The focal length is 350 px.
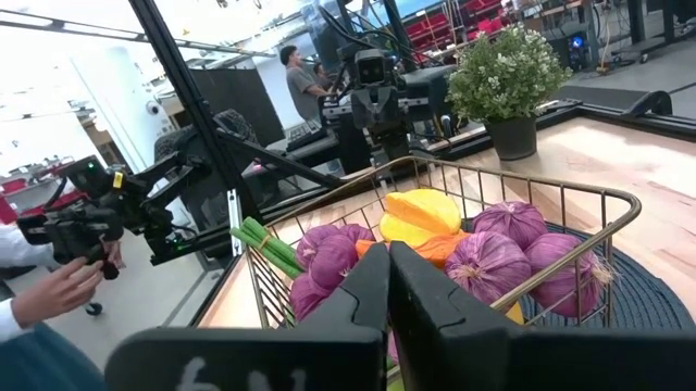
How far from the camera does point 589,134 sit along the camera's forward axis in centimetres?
58.6

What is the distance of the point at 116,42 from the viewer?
404.8 centimetres

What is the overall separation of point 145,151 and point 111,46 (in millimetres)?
1236

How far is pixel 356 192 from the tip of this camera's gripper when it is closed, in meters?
0.68

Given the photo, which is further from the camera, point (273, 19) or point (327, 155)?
point (273, 19)

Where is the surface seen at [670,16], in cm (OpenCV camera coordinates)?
(338.2, -190.8, 370.6)

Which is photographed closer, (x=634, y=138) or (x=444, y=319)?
(x=444, y=319)

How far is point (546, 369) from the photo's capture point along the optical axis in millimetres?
35

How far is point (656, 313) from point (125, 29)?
17.240ft

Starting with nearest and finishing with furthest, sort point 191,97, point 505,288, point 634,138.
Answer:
point 505,288 < point 634,138 < point 191,97

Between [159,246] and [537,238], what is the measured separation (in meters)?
0.96

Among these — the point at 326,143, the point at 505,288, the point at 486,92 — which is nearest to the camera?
the point at 505,288

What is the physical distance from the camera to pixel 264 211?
91.2 cm

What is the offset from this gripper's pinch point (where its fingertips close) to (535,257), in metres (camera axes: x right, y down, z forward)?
(0.109, 0.021, 0.117)

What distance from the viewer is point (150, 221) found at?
36.05 inches

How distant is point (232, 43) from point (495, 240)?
15.085ft

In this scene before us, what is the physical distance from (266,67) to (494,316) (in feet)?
14.91

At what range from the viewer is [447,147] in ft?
2.65

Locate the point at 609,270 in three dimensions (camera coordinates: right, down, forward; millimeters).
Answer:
(156, 44, 210)

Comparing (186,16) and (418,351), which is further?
(186,16)

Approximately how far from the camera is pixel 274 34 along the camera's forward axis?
4.23 m

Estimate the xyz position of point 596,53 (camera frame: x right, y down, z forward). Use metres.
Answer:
(2.835, -1.653, 4.023)

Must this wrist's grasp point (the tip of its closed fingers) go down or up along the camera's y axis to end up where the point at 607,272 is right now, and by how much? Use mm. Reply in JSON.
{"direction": "down", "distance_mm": 27}

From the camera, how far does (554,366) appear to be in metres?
0.04

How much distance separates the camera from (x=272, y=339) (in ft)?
0.12

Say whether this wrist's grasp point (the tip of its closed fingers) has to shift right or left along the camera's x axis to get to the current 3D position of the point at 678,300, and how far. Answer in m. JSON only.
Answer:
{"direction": "right", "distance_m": 0.227}

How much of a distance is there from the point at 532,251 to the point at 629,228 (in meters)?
0.18
